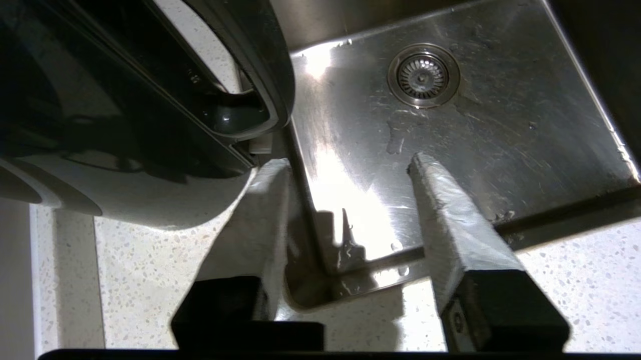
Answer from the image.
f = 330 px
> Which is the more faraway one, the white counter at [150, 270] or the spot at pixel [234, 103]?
white counter at [150, 270]
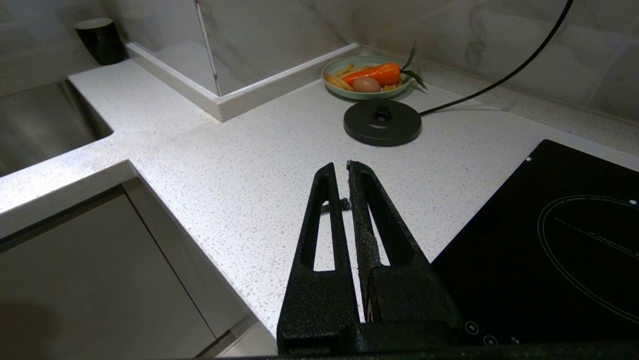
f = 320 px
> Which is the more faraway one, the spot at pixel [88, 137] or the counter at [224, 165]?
spot at pixel [88, 137]
